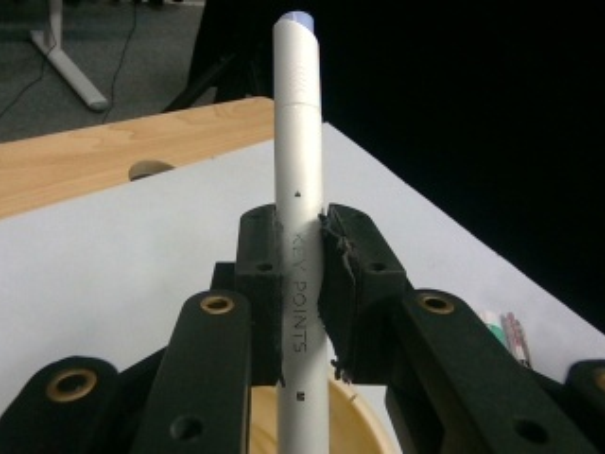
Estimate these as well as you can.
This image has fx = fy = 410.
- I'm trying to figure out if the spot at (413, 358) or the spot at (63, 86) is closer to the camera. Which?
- the spot at (413, 358)
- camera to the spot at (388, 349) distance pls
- approximately 0.079 meters
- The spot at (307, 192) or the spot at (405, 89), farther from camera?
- the spot at (405, 89)
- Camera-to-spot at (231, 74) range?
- approximately 1.395 meters
